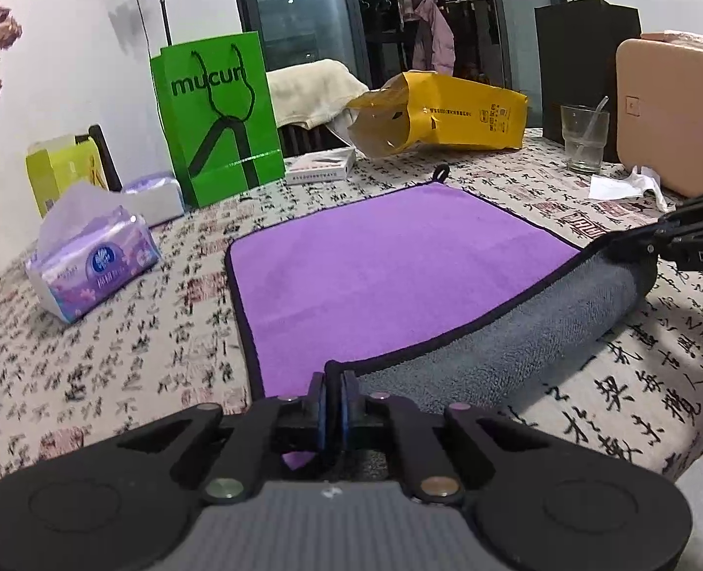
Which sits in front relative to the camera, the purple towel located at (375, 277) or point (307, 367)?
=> Point (307, 367).
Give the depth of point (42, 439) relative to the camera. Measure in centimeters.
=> 16.8 cm.
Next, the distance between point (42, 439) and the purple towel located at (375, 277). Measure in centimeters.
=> 28.2 cm.
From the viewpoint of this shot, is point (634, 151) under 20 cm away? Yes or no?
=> No.
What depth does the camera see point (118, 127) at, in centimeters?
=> 122.2 cm.
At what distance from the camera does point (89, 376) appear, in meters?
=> 0.225 m.
